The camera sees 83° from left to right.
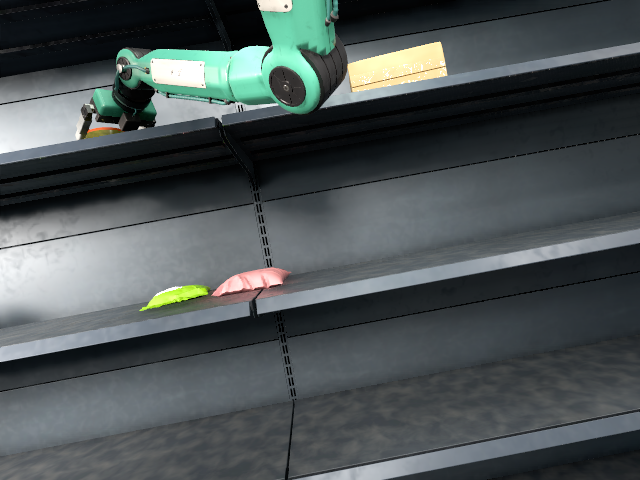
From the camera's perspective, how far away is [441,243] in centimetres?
106.1

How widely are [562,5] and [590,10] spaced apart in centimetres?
8.4

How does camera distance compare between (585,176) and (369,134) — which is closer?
(369,134)

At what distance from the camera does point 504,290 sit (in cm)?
106.7

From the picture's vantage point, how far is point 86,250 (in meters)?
1.036

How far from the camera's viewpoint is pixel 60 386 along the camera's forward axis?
3.415 feet

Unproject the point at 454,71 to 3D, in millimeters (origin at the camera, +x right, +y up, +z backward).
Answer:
(390, 488, -1053)

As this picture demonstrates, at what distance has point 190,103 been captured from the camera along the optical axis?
1037mm

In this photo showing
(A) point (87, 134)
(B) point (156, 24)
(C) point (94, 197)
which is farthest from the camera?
(C) point (94, 197)

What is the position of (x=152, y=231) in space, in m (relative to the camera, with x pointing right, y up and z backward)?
(-0.479, 0.024, -1.040)

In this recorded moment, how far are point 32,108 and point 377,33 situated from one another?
100.3cm

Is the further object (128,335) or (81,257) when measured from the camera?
(81,257)

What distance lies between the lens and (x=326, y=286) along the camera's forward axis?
2.347 ft

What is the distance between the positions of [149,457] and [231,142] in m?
0.780

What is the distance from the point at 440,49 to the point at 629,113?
0.697 metres

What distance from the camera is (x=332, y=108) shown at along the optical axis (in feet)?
2.335

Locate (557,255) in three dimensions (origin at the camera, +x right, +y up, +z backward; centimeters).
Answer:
(45.9, -3.0, -70.2)

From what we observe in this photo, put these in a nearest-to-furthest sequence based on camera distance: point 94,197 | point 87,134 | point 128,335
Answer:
point 128,335 < point 87,134 < point 94,197

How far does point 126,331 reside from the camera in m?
0.689

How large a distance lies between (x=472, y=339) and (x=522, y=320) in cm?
15.8

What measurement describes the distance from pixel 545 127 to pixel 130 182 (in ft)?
3.958

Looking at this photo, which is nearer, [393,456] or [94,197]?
[393,456]

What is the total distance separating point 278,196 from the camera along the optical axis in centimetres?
104.7
